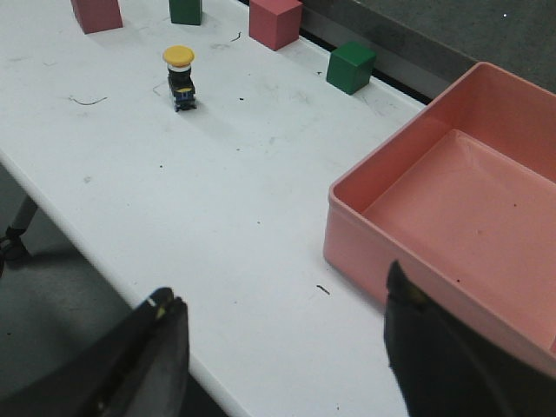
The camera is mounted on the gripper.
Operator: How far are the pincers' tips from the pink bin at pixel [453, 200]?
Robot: about 443 millimeters
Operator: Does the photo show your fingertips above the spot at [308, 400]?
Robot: yes
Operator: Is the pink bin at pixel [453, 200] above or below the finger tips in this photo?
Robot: above
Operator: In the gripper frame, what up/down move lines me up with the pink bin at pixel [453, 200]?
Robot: 109 millimeters down
